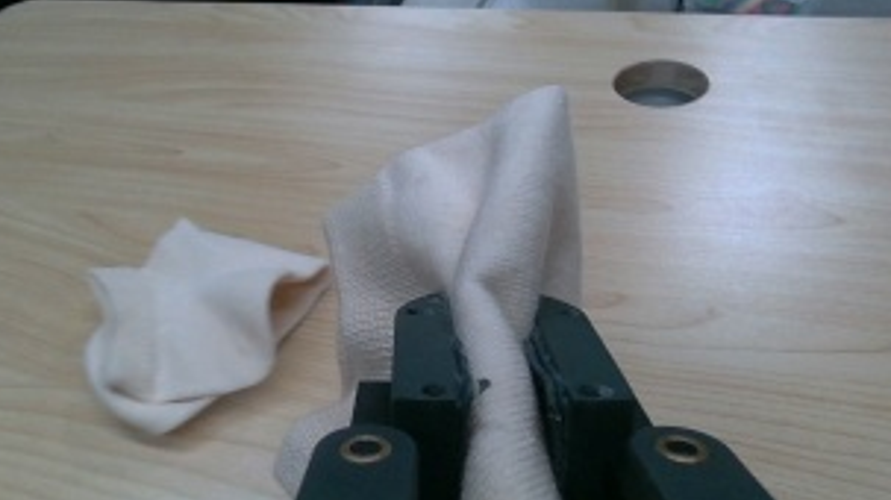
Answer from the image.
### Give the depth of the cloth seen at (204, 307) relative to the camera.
About 24.8 centimeters from the camera.

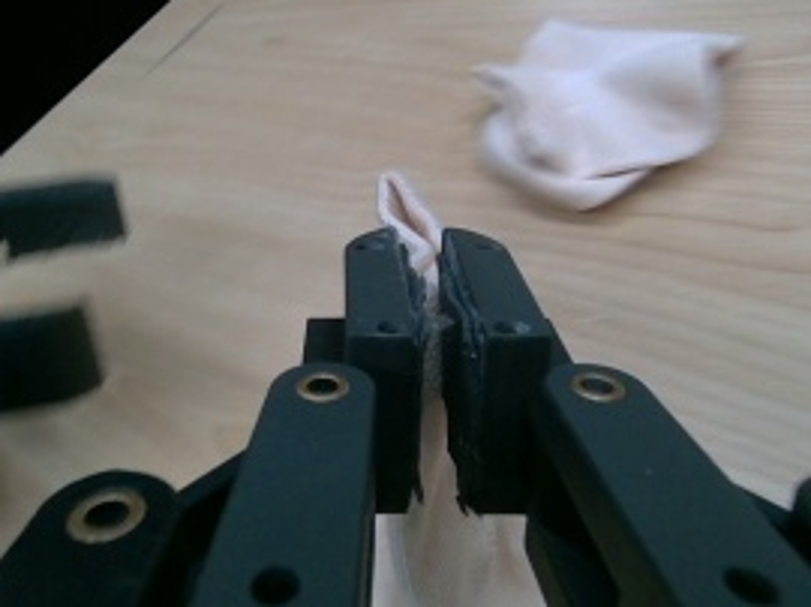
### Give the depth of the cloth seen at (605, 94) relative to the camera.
About 24.0 centimeters from the camera.

